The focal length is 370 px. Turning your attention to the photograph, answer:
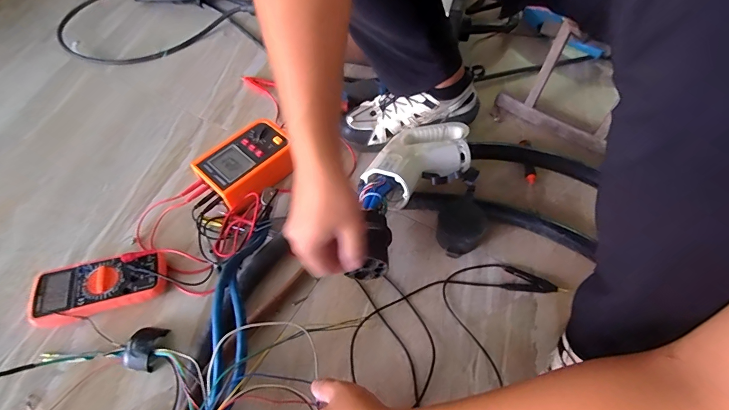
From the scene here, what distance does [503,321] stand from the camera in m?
0.533

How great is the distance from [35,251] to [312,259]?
560 millimetres

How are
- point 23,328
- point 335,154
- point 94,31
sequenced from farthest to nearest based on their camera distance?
point 94,31, point 23,328, point 335,154

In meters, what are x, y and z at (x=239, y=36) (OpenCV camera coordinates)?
(-0.325, -0.438, 0.968)

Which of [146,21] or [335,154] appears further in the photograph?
[146,21]

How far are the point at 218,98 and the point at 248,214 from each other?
340 millimetres

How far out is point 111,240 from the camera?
0.633 metres

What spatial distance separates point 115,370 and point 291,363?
0.802 ft

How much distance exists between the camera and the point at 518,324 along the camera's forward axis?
1.740 feet

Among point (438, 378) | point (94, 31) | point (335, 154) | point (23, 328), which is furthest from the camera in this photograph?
point (94, 31)

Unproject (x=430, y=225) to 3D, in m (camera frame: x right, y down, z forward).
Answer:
(0.112, 0.034, 0.627)

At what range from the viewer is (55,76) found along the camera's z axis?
868 millimetres

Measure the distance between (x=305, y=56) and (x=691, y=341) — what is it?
30.7 centimetres

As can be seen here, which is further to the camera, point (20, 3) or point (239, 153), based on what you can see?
point (20, 3)

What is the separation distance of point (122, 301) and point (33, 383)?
150mm

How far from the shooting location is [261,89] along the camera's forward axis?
2.744ft

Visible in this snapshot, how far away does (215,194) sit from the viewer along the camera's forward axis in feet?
2.075

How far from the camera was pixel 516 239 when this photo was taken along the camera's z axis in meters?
0.609

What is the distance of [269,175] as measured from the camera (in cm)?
64.6

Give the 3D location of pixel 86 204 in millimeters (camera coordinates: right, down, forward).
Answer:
(-505, 0, 676)

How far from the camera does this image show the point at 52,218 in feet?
2.171

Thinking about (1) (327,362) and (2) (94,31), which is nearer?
(1) (327,362)

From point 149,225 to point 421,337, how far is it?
486mm
